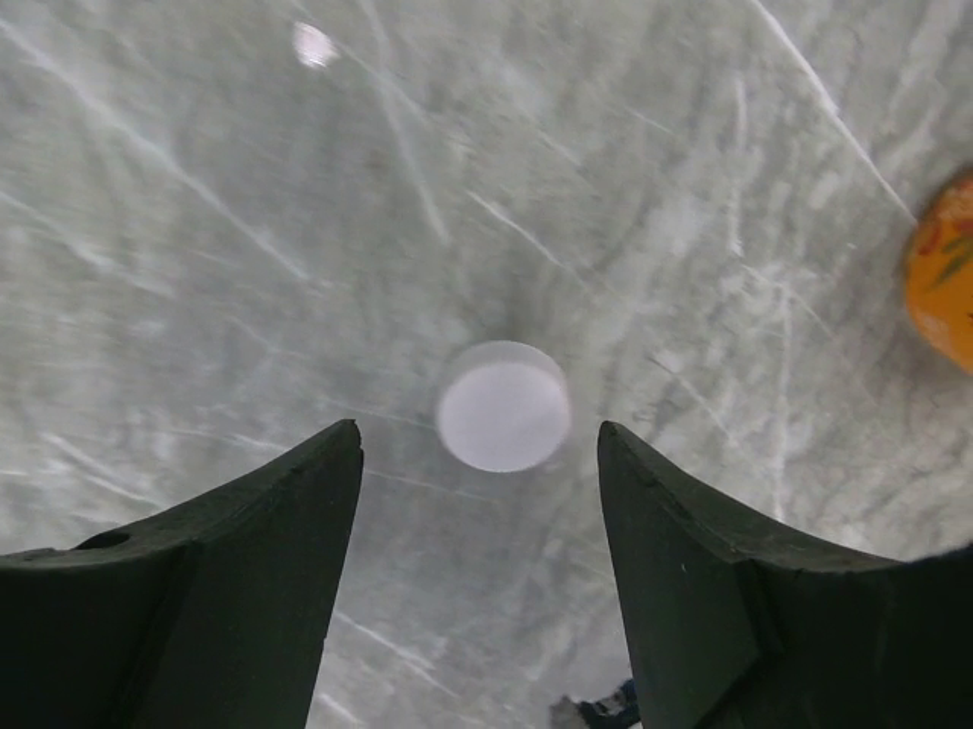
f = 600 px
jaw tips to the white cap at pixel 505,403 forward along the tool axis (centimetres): 1.9
